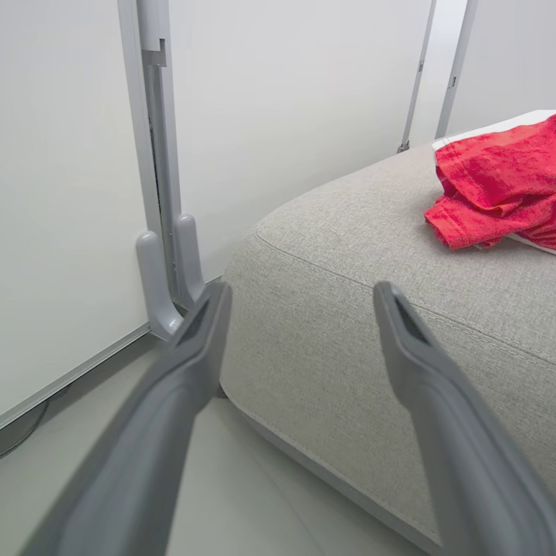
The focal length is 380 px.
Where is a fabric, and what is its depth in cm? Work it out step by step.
Position in the image: (517, 172)
Opposite edges: (528, 240), (532, 124)
Apparent span = √((532 − 528)² + (240 − 124)²) = 116 px
Real span ≈ 10.6 cm
Depth = focal length × real span ÷ apparent span = 380 × 10.6 ÷ 116 = 34.7 cm
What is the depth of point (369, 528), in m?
0.461
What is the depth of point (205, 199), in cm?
67.1
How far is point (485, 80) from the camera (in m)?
1.286
